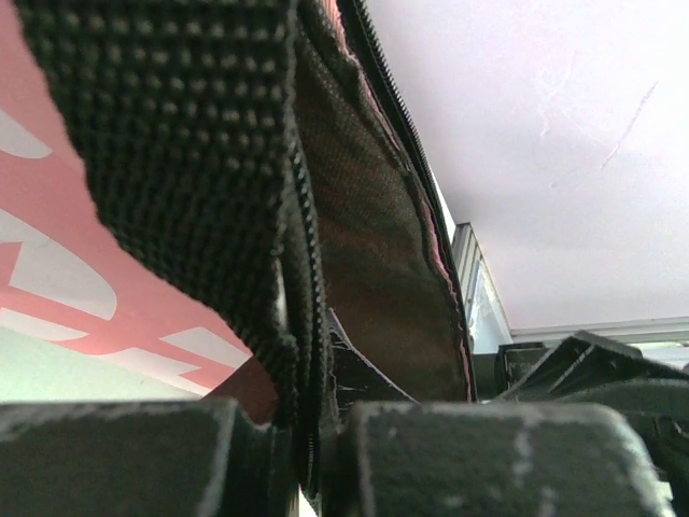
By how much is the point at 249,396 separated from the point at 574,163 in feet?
2.55

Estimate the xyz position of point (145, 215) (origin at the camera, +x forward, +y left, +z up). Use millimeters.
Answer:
(68, 30, 6)

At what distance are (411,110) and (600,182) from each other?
0.32 metres

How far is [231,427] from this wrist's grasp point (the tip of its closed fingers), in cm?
11.4

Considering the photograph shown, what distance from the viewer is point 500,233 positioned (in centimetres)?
85.9

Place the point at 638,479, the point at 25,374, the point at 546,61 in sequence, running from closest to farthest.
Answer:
1. the point at 638,479
2. the point at 25,374
3. the point at 546,61

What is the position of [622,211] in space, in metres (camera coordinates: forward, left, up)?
(0.772, -0.447, 0.075)

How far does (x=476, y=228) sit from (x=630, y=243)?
0.25 meters

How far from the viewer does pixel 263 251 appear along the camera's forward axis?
69mm

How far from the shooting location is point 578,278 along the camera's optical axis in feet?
2.88

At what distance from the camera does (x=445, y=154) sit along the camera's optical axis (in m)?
0.78

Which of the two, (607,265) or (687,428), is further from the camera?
(607,265)

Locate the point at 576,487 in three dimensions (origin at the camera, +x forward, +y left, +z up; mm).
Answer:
(31, -15, -15)

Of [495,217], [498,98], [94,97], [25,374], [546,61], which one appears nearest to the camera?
[94,97]

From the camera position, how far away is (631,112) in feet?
2.20

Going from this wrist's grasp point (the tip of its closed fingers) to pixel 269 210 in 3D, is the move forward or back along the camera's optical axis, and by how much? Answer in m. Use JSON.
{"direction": "back", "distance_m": 0.083}

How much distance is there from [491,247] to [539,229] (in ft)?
0.29

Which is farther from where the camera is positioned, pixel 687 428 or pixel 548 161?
pixel 548 161

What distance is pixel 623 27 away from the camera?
23.98 inches

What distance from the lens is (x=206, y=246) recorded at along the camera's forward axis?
0.228 ft

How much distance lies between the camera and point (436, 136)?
0.77 m

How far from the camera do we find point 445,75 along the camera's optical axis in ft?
2.30

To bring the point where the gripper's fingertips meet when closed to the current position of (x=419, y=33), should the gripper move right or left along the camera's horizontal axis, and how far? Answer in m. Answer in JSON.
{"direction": "right", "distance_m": 0.118}

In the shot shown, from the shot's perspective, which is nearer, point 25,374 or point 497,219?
point 25,374

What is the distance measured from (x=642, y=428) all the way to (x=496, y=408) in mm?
332

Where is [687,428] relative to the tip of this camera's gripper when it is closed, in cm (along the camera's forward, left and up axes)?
(12.6, -20.7, -7.9)

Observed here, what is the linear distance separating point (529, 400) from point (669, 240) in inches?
25.05
